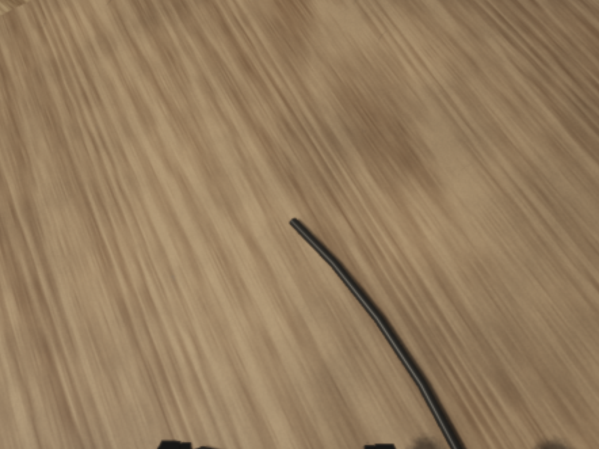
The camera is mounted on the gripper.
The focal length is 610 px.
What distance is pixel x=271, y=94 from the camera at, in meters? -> 0.286m
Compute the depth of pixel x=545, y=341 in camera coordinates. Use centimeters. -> 22.5cm
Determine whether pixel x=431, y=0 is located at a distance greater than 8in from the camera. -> Yes
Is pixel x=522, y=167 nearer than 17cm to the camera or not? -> No
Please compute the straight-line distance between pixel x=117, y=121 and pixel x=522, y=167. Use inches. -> 7.3in
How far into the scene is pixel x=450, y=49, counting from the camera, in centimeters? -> 28.1cm
